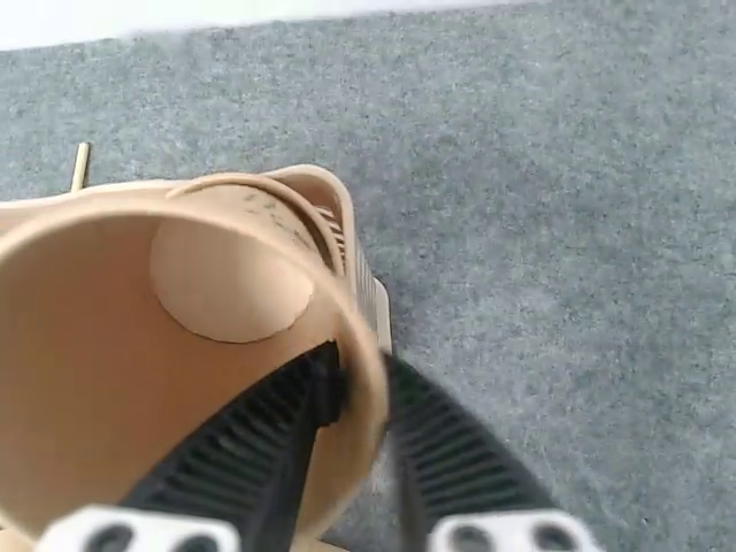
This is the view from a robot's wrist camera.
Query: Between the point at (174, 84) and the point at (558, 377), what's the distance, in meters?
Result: 0.314
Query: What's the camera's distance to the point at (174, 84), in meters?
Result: 0.365
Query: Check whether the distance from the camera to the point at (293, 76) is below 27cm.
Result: Nope.
